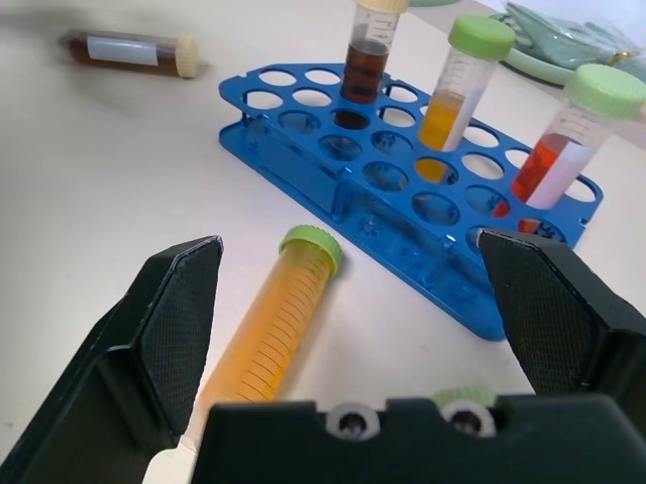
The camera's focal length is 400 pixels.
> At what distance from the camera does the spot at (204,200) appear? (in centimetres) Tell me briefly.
26.6 centimetres from the camera.
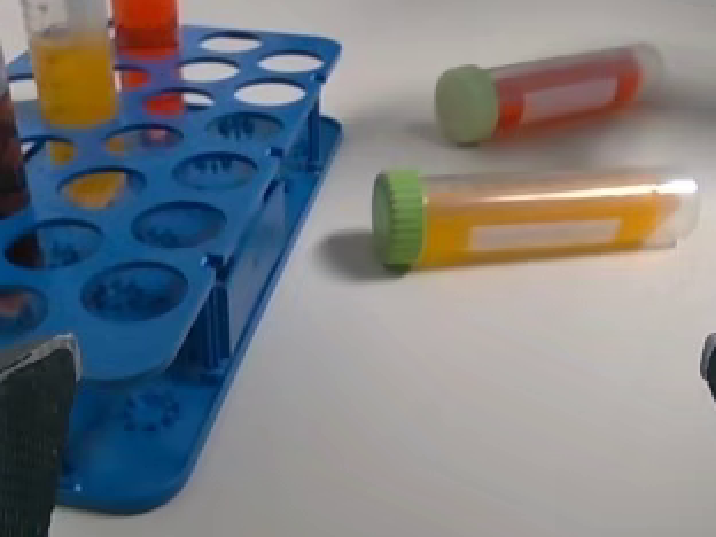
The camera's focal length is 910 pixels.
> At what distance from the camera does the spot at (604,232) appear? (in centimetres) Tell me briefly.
33.0 centimetres from the camera.
